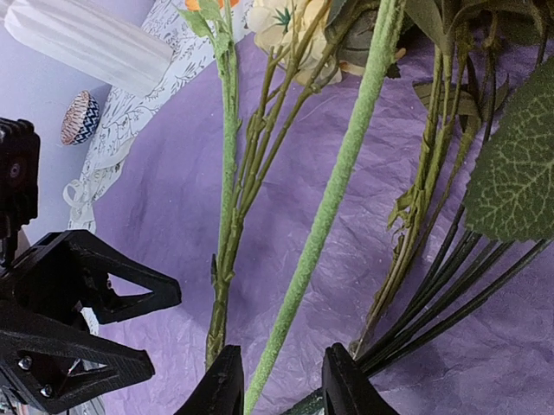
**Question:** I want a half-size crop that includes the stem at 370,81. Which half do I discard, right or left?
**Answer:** Left.

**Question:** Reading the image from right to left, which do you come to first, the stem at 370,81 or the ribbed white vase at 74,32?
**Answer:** The stem.

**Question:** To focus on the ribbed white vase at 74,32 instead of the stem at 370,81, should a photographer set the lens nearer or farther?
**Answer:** Farther.

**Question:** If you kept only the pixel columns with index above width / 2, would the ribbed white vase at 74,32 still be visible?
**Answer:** No.

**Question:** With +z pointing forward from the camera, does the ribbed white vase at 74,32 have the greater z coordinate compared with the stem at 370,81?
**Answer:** Yes.

